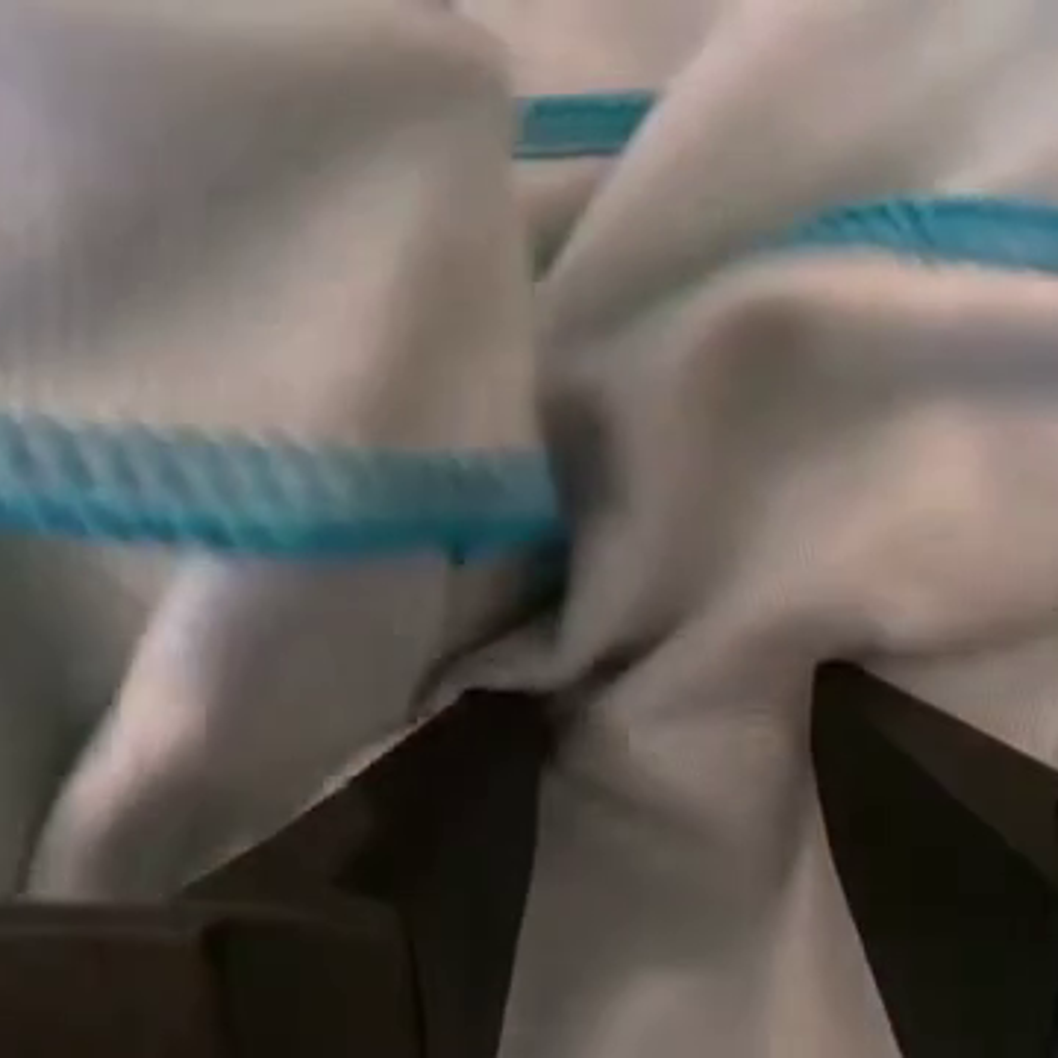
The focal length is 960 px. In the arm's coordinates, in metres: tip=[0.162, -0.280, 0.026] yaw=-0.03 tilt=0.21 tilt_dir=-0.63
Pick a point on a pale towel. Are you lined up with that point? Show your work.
Pale towel: pixel (936, 442)
Where the gripper would land: (678, 703)
Gap right in the image ≈ 0.026 m
Gap up in the image ≈ 0.031 m
Image right, in the arm's axes = (cos(yaw), sin(yaw)) = (cos(-0.03), sin(-0.03)) = (1.000, -0.030)
Image up, in the arm's axes = (-sin(yaw), cos(yaw)) = (0.030, 1.000)
Move = gap right × image right + gap up × image up = 0.026 × (1.000, -0.030) + 0.031 × (0.030, 1.000) = (0.027, 0.030) m
New position = tip + move = (0.162, -0.280) + (0.027, 0.030) = (0.189, -0.250) m
Distance to move = √(0.027² + 0.030²) = 0.040 m
Lined up (within 0.02 m)? 0.040 ≥ 0.02, so no
